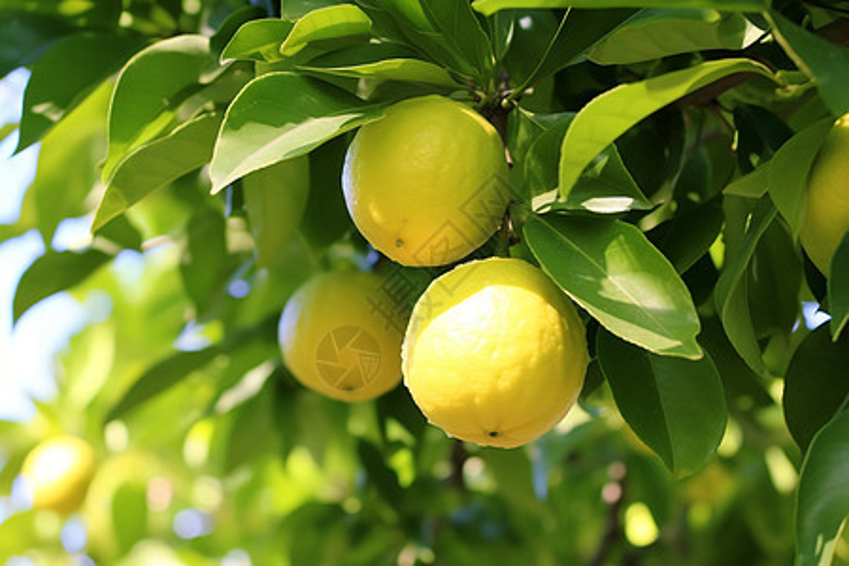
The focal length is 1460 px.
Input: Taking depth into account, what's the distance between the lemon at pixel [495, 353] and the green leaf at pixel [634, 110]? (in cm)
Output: 10.9
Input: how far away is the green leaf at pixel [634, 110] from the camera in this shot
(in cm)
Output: 53.6
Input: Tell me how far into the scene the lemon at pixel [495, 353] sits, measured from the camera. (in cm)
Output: 56.9
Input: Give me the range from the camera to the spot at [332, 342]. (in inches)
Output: 29.5
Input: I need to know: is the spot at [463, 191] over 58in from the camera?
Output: no
